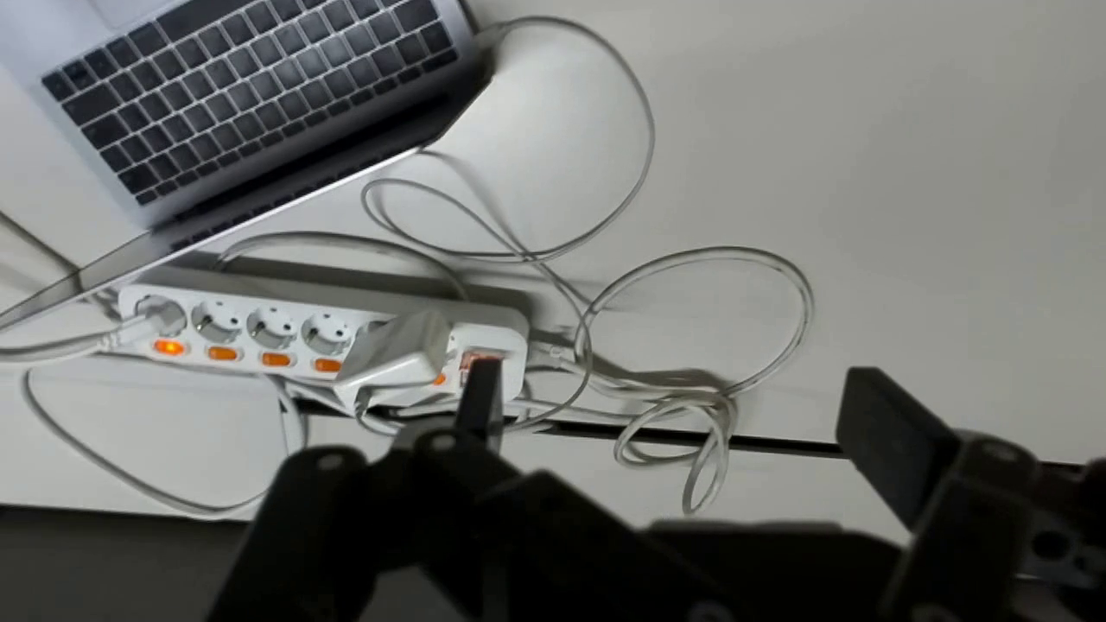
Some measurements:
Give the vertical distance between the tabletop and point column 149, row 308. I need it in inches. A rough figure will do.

2 inches

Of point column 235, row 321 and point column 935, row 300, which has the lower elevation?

Point column 935, row 300

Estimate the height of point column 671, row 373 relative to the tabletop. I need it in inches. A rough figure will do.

0 inches

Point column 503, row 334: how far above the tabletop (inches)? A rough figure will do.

2 inches

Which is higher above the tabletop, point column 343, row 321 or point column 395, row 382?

Point column 395, row 382

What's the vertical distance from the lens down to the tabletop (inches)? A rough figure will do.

18 inches

